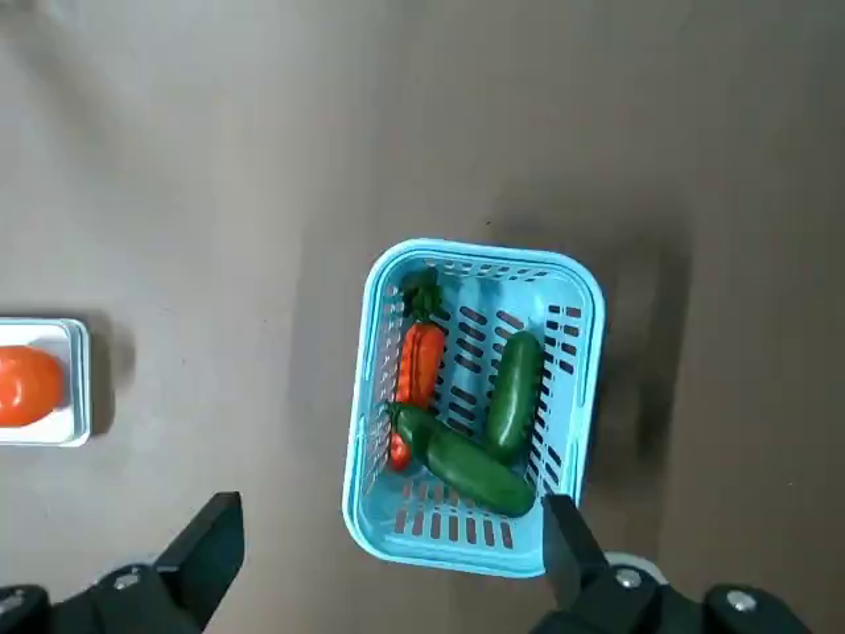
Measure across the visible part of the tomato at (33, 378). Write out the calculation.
True size ≈ 7.6 cm
Edges: (33, 349), (33, 423)
Apparent size = 423 − 349 = 74 px
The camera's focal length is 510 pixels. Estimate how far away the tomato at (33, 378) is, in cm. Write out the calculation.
Depth = focal length × true size / apparent size = 510 × 7.6 / 74 = 52.4 cm
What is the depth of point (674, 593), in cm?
10.0
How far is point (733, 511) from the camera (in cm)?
57.2
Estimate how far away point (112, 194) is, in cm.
58.8
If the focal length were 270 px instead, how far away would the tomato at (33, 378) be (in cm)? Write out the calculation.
Depth = focal length × true size / apparent size = 270 × 7.6 / 74 = 27.7 cm
